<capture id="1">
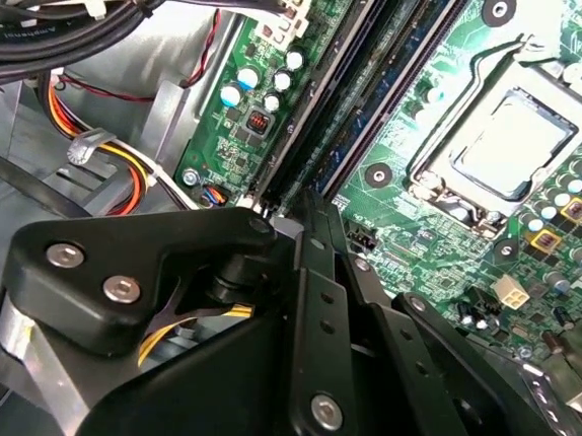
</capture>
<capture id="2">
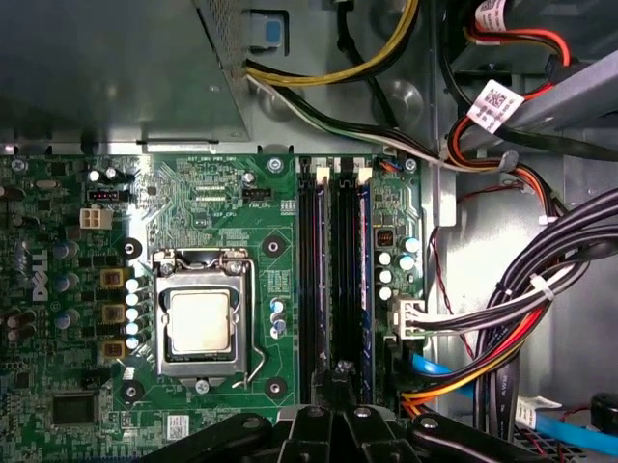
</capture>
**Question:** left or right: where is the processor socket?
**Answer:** left

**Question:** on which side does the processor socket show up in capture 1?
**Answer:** right

